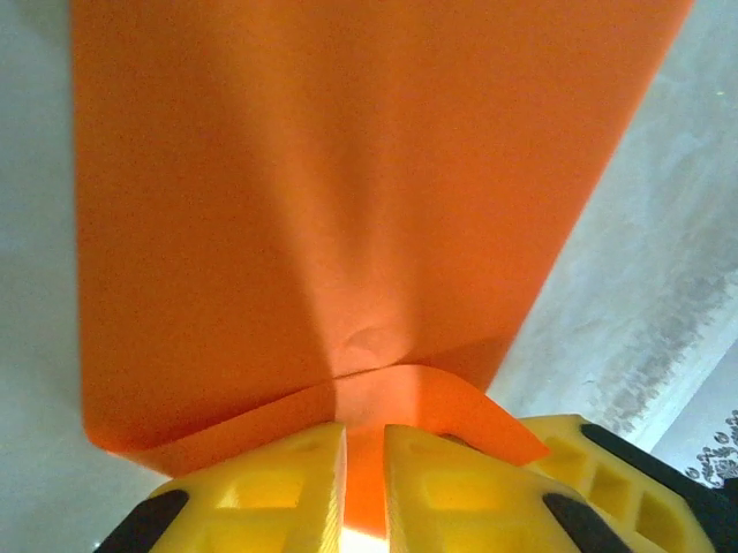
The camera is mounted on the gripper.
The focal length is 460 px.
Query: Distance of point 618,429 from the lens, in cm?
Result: About 31.5cm
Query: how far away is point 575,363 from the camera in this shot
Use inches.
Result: About 6.8in
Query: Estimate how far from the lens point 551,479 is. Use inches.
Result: About 2.6in
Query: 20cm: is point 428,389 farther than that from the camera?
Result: No
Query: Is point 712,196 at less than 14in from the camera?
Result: Yes
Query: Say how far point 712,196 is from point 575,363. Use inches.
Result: About 3.3in
